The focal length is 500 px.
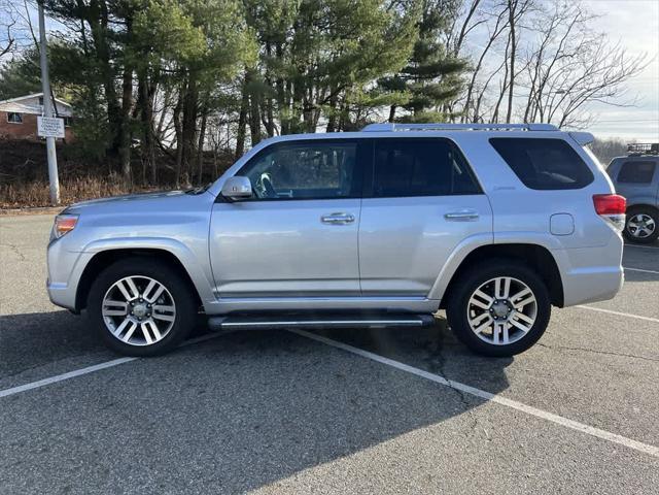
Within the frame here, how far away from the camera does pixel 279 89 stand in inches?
865

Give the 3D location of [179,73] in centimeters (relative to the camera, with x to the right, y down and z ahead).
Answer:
(-537, -622, 1778)

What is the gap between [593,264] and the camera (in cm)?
405

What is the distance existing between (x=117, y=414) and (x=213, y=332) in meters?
1.65

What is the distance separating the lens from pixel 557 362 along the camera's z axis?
4219mm

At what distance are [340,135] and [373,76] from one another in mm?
19358

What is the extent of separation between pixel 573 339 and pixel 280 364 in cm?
283

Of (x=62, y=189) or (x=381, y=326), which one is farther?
(x=62, y=189)

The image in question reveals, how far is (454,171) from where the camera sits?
13.6 ft

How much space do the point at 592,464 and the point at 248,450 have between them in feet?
6.45

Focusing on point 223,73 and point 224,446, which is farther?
point 223,73

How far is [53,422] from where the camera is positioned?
3195 millimetres

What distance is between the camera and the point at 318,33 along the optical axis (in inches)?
853

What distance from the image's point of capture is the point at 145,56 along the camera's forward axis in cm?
1623

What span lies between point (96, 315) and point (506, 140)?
374 cm

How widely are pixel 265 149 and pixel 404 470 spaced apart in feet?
8.90

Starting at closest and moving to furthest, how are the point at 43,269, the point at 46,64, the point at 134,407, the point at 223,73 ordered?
the point at 134,407 → the point at 43,269 → the point at 46,64 → the point at 223,73

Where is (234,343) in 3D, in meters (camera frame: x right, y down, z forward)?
(-0.88, 0.89, 4.59)

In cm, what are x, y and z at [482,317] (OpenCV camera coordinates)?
(128, 58, 417)

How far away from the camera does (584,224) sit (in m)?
4.00

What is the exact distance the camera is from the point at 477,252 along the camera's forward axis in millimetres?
4156

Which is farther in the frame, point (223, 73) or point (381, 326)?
point (223, 73)

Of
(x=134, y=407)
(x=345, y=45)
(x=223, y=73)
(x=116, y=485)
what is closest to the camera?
(x=116, y=485)
